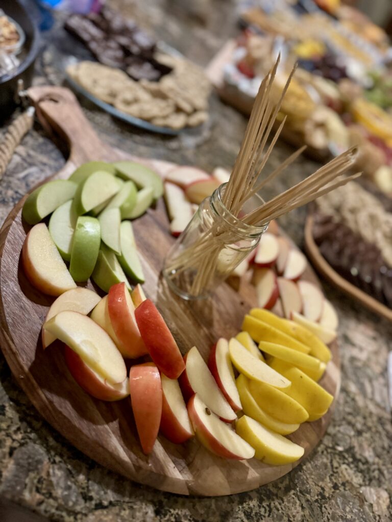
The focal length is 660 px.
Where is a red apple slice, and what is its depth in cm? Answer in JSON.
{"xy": [146, 402], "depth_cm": 45.4}
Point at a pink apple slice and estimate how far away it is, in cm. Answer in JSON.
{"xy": [203, 385], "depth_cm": 49.4}
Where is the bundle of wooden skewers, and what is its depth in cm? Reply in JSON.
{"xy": [245, 187], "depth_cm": 48.7}
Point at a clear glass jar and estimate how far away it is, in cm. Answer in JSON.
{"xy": [211, 246], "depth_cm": 52.3}
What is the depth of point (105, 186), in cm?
55.7
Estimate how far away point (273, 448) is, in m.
0.486
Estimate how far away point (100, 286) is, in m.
0.516
